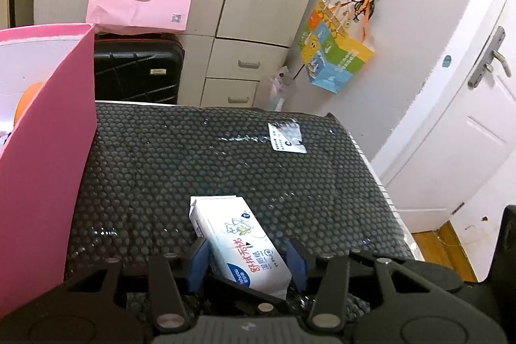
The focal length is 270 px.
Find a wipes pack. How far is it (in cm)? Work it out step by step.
Location: (240, 240)
Edge pixels: (212, 264), (264, 230)
Size in the image = sqrt((264 - 212)^2 + (264 - 230)^2) = 62 px
Actual size: about 4.2 cm
Distance from the camera = focal length * actual size / size in the image = 270 * 4.2 / 62 = 18.3 cm
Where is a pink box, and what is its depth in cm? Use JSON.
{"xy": [37, 190], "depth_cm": 10.4}
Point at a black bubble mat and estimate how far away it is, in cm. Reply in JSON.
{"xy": [208, 162], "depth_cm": 25.2}
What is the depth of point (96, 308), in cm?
5.7
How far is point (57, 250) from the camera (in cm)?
13.1
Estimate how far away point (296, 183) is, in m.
0.26
